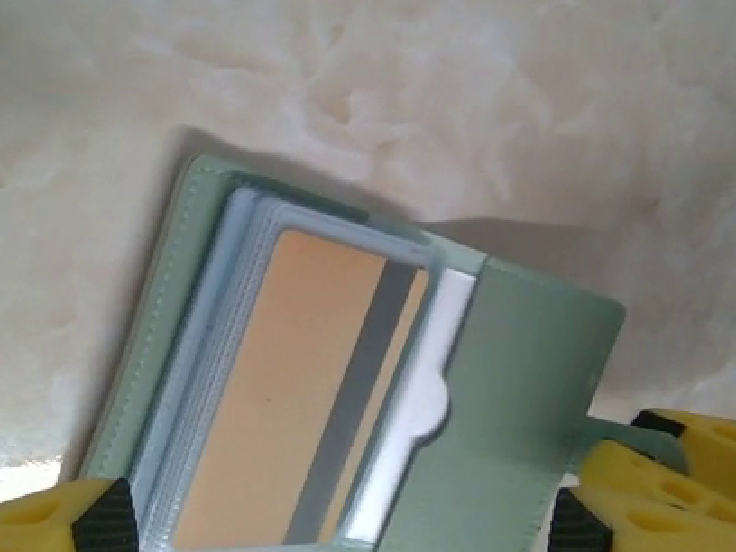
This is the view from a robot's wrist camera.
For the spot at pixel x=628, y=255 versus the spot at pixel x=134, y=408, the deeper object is the spot at pixel x=628, y=255.
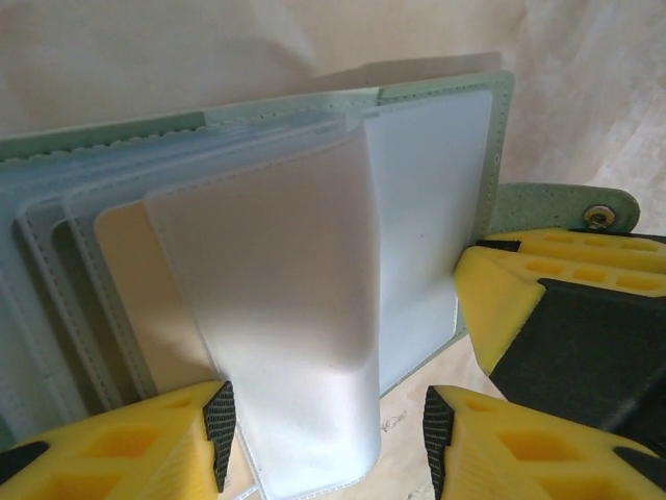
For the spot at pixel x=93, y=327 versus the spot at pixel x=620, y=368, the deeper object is the spot at pixel x=620, y=368.
